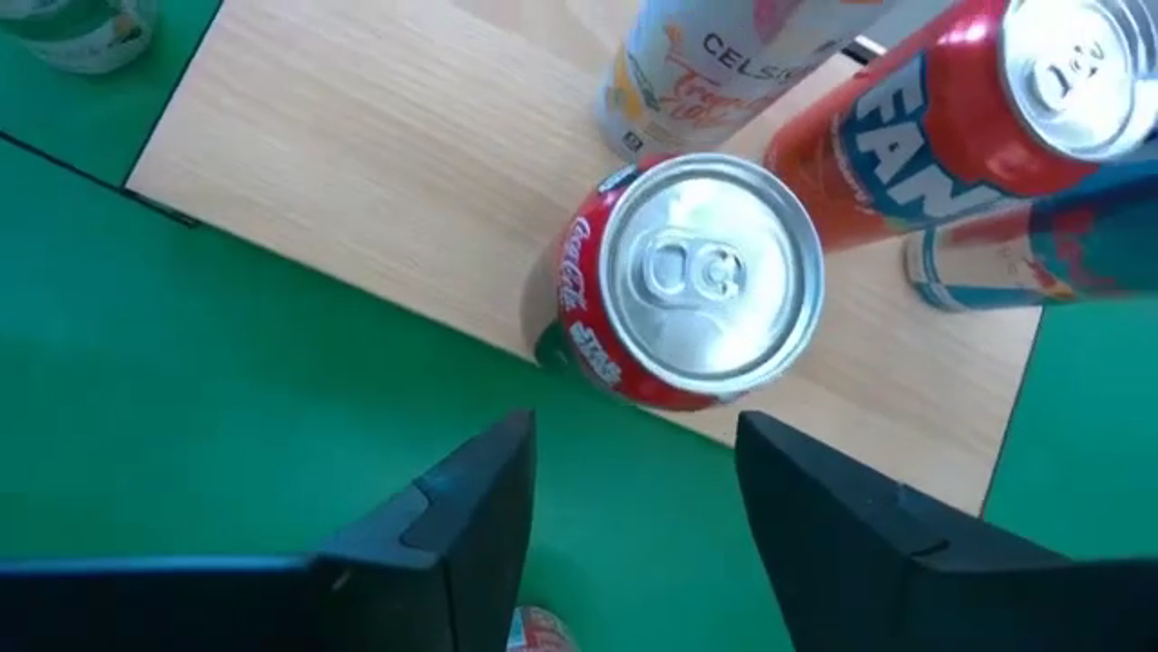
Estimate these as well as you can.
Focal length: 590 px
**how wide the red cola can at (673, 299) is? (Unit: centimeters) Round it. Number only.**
6

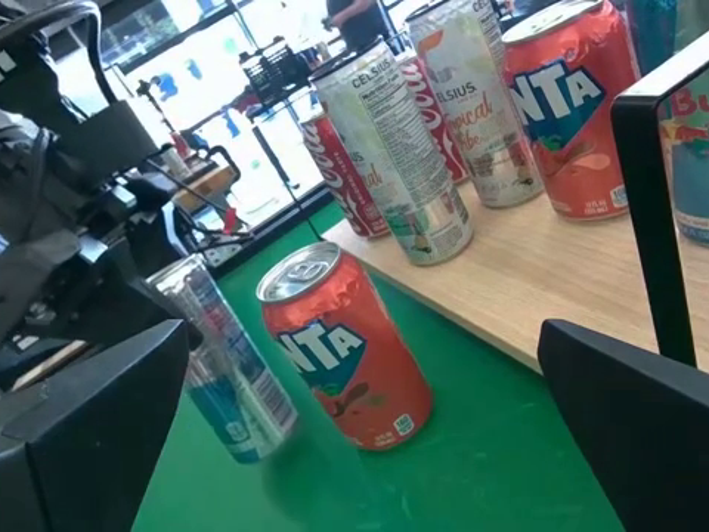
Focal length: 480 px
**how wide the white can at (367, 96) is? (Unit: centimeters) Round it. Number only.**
5

